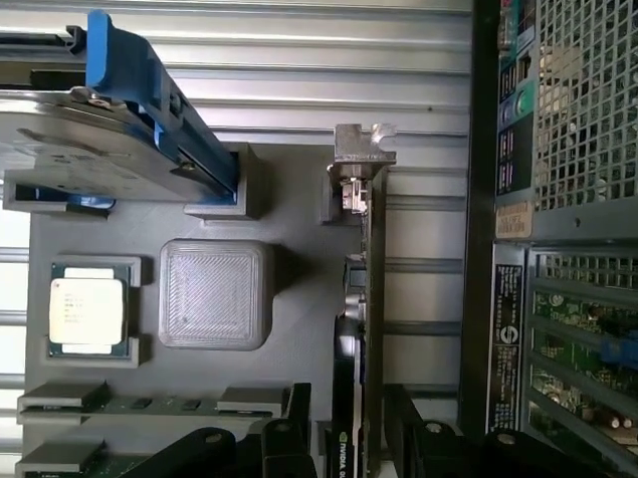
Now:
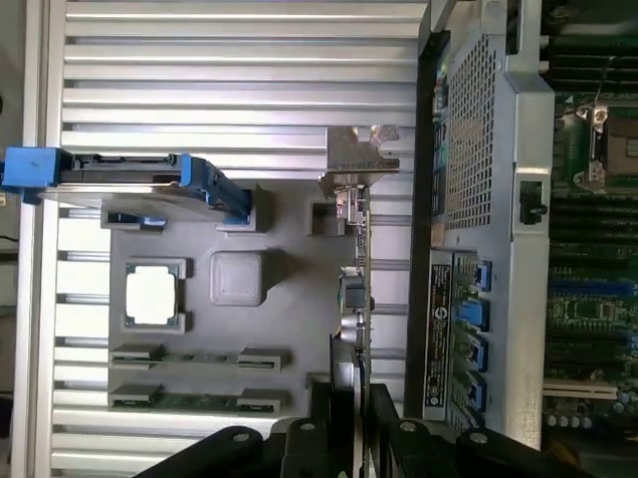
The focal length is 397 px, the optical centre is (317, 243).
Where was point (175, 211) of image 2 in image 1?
[119, 181]
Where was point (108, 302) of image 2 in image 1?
[25, 321]
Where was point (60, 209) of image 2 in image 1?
out of view
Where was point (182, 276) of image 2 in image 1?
[135, 283]
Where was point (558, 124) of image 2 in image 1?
out of view
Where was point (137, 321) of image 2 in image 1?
[66, 350]
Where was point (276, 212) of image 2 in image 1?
[277, 190]
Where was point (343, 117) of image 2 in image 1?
[368, 59]
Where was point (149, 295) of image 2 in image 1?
[84, 311]
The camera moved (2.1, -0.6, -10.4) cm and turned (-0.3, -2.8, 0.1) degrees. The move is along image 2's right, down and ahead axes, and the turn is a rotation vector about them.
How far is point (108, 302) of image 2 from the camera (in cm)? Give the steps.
Match in image 1: (25, 321)
Lens distortion: small
Without the rotation = (25, 321) rotated by (0.3, 2.8, -0.1) degrees = (54, 317)
Shift in x = 54 − 108 = -54 px
Pixels from centre = 54 − 317 = -263 px
Depth = (focal length × move right − pixels from centre × move ahead) / shift = (397 × 2.1 − (-263) × (-10.4)) / (-54) = (833.7 − 2735.2) / (-54) = -1901.5 / (-54) = 35.2 cm
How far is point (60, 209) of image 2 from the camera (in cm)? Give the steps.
Match in image 1: out of view, so can't triangulate
Depth by eye ≈ 36.6 cm
